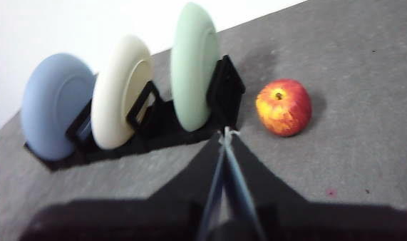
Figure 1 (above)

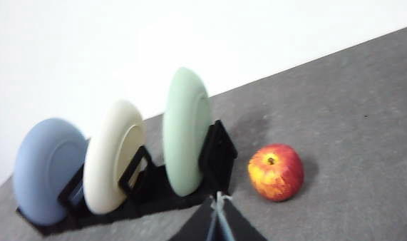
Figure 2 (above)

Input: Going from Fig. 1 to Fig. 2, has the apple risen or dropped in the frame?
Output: Dropped.
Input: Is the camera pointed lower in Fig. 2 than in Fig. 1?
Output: No.
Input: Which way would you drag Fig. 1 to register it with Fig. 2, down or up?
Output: Down.
